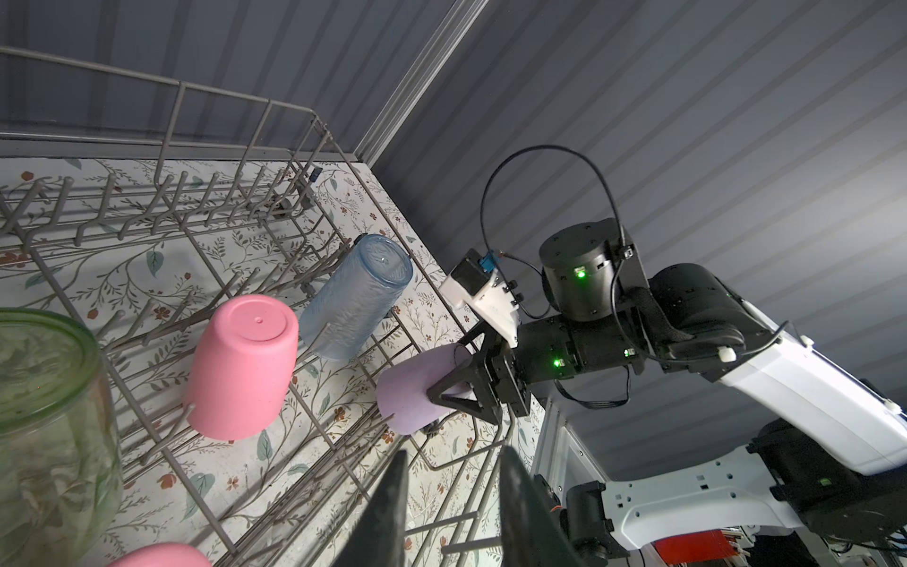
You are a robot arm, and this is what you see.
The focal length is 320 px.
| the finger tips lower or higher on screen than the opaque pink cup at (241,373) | Lower |
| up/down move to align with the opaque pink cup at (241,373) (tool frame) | 7.4 cm down |
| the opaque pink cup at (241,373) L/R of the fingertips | Left |
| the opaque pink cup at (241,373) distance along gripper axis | 12.5 cm |
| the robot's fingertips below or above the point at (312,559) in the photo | Above |
